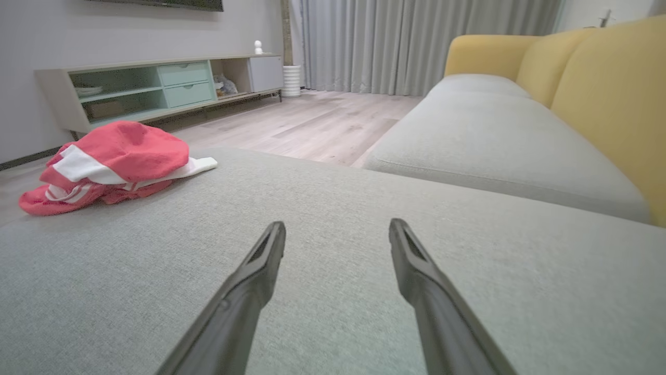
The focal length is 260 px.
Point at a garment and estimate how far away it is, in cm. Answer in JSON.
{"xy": [126, 160], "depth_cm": 31.9}
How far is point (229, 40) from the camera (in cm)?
262.0
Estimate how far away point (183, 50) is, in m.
2.23
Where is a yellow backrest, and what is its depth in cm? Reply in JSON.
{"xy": [609, 102], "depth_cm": 70.5}
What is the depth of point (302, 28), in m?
3.58
